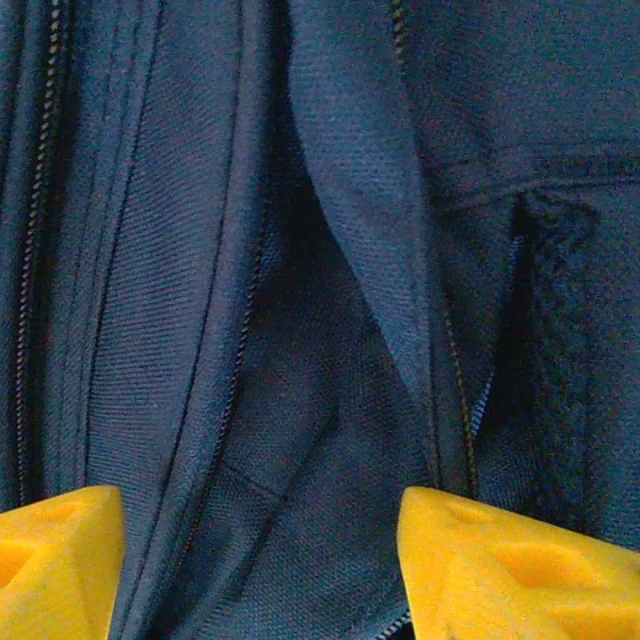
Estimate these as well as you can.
Operator: Scanning this image right to left, as in Arabic, would you reach the bag at pixel (88, 279) after or before the centre?
(a) after (b) before
Robot: a
Operator: Swinging the camera right or left: which one points it more at the bag at pixel (88, 279)?
(a) left (b) right
Robot: a
